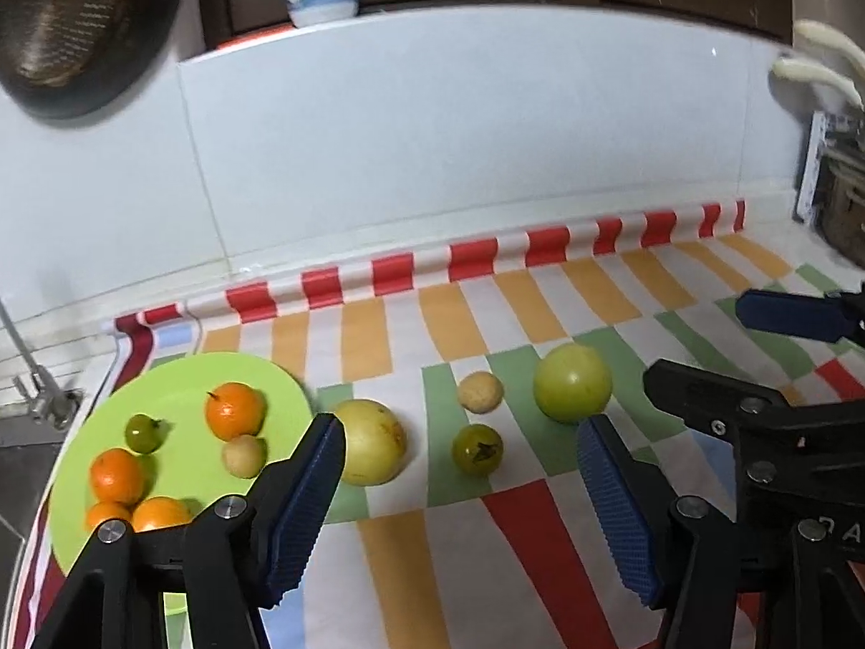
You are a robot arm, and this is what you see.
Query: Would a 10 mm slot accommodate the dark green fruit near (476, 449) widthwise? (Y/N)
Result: N
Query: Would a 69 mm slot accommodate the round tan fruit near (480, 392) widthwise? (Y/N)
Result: Y
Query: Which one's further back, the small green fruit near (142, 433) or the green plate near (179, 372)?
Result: Probably the green plate.
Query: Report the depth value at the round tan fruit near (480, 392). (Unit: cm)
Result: The depth is 27.2 cm.
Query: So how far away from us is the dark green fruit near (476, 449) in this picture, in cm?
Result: Approximately 23.0 cm.
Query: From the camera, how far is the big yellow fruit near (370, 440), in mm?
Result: I'd estimate 220 mm.
